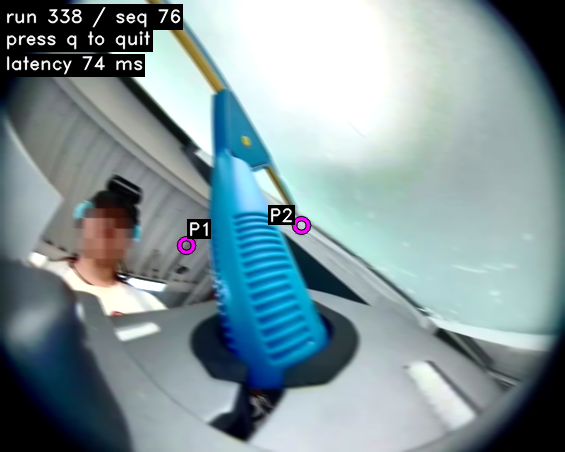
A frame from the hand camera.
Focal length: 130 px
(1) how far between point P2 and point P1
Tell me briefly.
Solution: Just about 2.39 m.
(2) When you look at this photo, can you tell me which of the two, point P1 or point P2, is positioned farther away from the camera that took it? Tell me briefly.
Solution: Point P1 is more distant.
